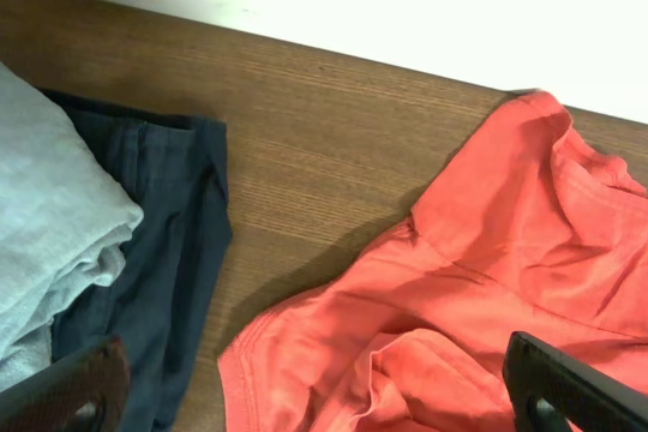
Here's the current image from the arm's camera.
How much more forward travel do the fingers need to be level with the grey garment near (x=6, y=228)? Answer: About 9.9 centimetres along the axis.
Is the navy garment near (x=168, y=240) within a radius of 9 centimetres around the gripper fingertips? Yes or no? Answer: No.
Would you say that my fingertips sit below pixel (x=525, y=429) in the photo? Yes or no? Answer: No.
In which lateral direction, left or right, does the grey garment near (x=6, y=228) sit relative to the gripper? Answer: I'm going with left.
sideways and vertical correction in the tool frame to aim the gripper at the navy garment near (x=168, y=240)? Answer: Move 9.8 centimetres left and 5.3 centimetres down.
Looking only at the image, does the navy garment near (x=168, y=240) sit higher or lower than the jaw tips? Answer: In the image, the navy garment near (x=168, y=240) appears higher than the jaw tips.
